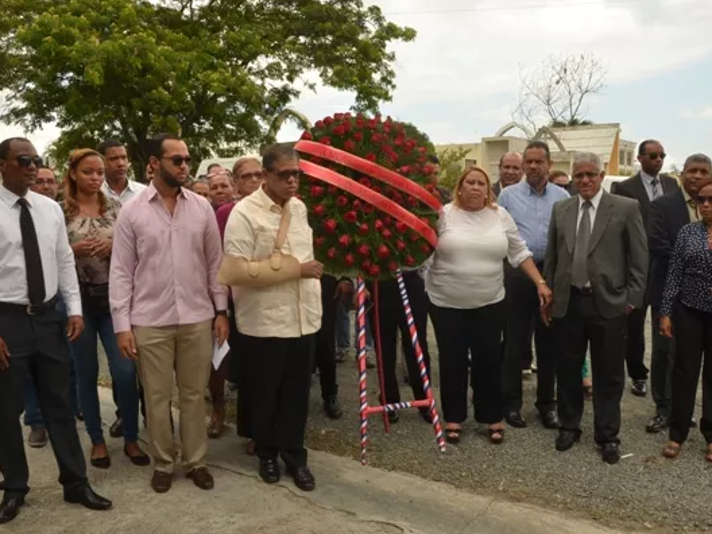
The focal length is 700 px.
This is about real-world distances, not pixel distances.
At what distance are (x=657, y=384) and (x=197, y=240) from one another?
12.1ft

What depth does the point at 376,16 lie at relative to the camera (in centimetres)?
2312

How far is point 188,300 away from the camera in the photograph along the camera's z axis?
405cm

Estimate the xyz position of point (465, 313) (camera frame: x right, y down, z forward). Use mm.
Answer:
(772, 328, 4923)

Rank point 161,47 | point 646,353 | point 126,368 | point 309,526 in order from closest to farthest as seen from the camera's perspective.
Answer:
point 309,526 → point 126,368 → point 646,353 → point 161,47

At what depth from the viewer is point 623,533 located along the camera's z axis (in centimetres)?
359

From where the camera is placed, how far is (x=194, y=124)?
69.2 ft

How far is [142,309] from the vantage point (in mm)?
3975

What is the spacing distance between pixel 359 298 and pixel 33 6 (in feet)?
60.4

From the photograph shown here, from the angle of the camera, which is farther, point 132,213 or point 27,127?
point 27,127

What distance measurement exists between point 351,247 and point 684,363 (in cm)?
233

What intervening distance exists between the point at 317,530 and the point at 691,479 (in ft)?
7.66

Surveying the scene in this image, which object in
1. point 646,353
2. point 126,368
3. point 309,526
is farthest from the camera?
point 646,353

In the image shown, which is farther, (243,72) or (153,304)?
(243,72)

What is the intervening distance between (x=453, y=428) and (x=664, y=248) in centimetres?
209

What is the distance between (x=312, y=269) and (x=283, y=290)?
208 millimetres

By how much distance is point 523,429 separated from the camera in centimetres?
522

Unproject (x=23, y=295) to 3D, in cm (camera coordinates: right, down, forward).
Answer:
(-176, 15, 364)

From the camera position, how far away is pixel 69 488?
3852 mm

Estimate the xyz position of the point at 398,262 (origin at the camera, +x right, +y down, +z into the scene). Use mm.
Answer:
(280, -31, 4627)

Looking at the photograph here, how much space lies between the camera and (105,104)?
19129mm

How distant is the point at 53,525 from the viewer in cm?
361
